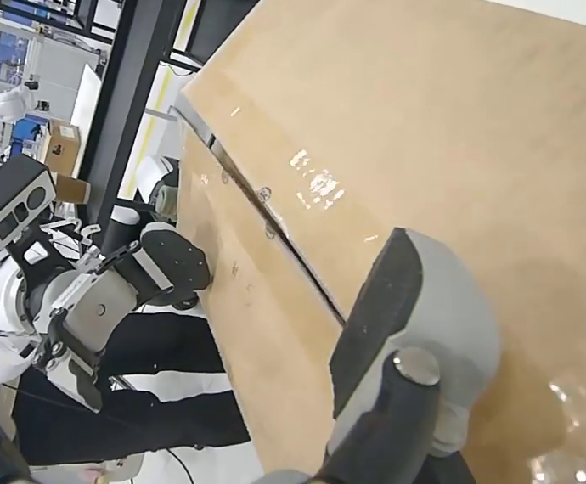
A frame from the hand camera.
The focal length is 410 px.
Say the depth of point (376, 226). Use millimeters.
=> 186mm.
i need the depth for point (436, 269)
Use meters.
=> 0.092m.
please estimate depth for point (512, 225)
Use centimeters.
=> 15.2cm.
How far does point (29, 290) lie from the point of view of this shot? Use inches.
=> 11.8in.
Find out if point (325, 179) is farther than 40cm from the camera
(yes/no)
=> No.
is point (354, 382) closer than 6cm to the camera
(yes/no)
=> No.
